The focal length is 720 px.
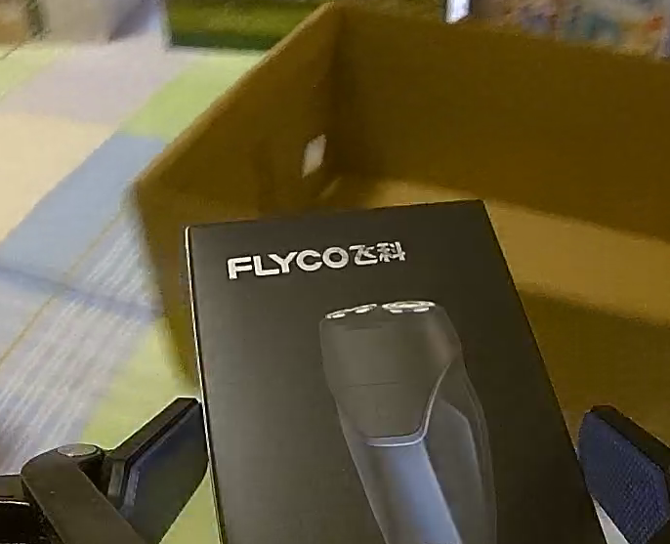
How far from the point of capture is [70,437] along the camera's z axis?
13.95 inches

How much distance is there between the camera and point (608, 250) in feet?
1.470

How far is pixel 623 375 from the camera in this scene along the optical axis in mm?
252

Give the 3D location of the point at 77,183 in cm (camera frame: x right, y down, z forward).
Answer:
(-19.2, -6.4, 52.0)

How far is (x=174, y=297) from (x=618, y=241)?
11.27 inches

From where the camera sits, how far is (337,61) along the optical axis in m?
0.453

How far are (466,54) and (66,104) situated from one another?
0.366 meters

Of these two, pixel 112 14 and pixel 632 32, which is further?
pixel 112 14

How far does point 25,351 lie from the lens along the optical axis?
39.8cm

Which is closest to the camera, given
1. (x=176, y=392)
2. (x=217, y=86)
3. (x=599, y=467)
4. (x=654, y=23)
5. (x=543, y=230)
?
(x=599, y=467)

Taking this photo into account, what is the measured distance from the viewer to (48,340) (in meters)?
0.404

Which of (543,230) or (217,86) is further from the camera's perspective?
(217,86)

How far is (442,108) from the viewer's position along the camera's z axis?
45.1cm

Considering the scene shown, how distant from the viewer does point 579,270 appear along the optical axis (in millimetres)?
435

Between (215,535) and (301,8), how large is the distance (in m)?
0.473

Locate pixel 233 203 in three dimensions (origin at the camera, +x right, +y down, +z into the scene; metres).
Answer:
(-0.052, -0.035, 0.377)

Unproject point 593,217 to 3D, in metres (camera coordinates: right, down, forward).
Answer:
(0.169, -0.035, 0.460)

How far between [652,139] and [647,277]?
0.087 meters

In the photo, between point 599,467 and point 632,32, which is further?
point 632,32

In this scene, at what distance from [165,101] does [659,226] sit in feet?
1.338

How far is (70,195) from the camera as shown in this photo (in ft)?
1.664

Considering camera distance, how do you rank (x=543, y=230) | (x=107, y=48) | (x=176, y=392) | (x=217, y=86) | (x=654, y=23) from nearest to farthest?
(x=176, y=392) < (x=543, y=230) < (x=654, y=23) < (x=217, y=86) < (x=107, y=48)

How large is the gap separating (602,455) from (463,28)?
1.122 feet
